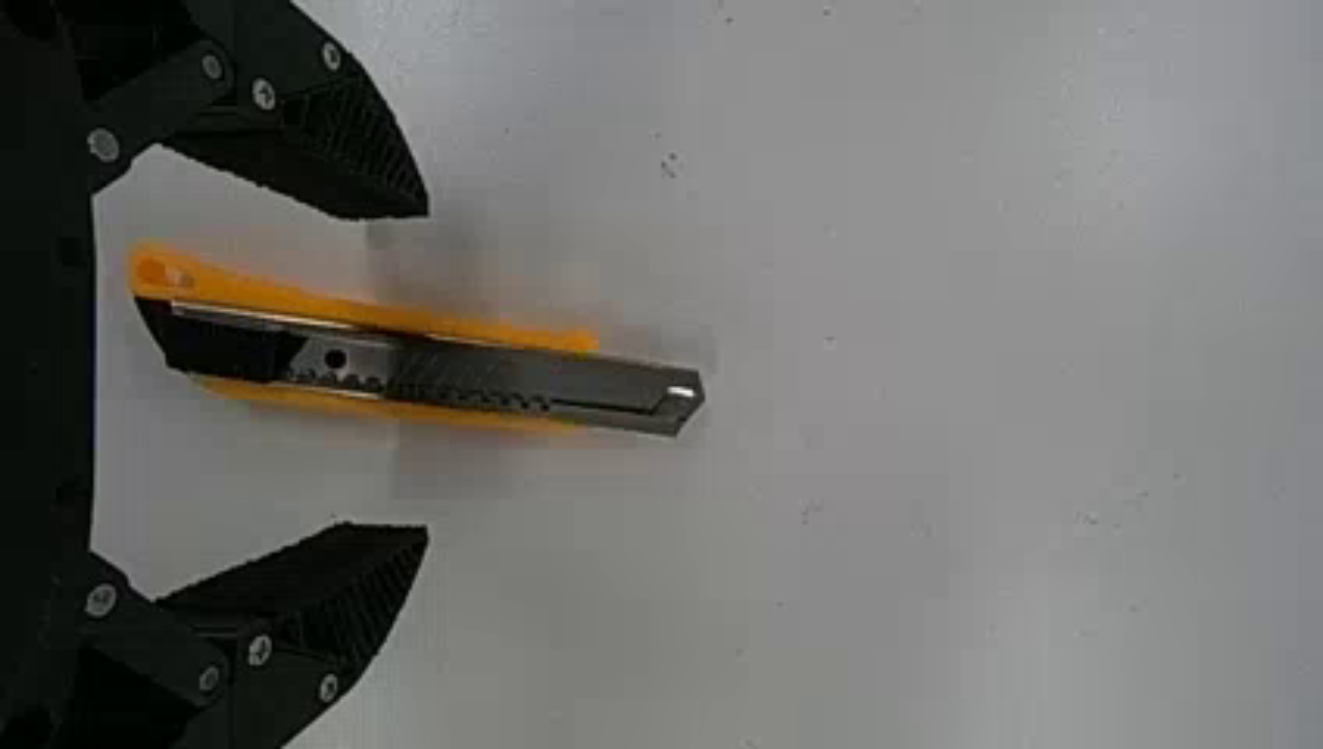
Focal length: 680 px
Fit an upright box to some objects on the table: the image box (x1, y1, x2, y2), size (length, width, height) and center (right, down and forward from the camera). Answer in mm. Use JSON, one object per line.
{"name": "orange utility knife", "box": [128, 243, 705, 437], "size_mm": [150, 34, 22], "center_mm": [-65, -3, 187]}

